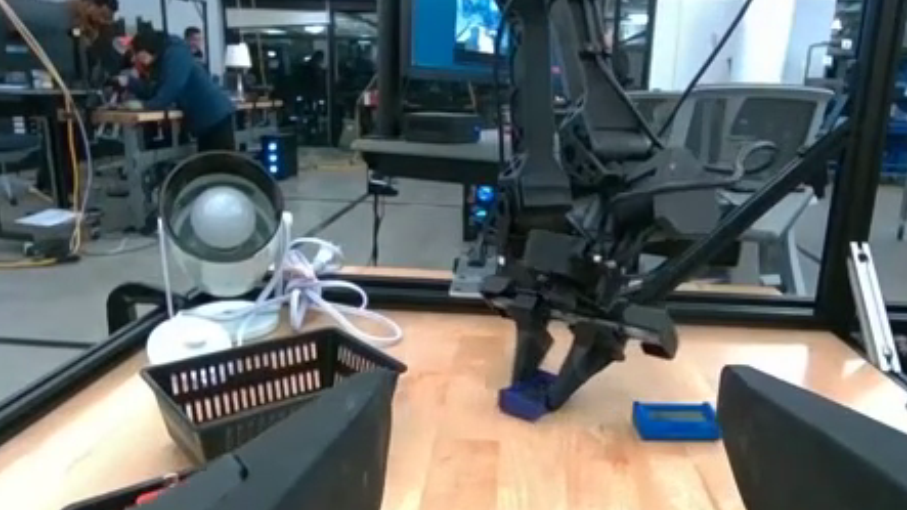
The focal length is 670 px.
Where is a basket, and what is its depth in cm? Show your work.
Location: (232, 390)
Opposite edges: (164, 420), (349, 336)
Apparent span = sqrt((349 - 164)^2 + (420 - 336)^2) = 203 px
Real span: about 15.8 cm
Distance = focal length * real span / apparent span = 670 * 15.8 / 203 = 52.1 cm
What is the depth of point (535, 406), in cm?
53.3
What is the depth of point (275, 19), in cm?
517.0
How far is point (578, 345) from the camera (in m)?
0.558
